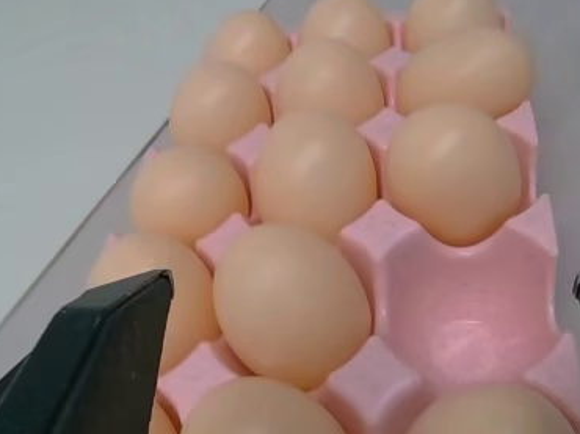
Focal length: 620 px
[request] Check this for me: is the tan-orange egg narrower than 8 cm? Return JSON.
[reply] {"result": true}
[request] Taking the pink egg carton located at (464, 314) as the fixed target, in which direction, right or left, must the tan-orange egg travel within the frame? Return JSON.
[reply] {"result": "right"}
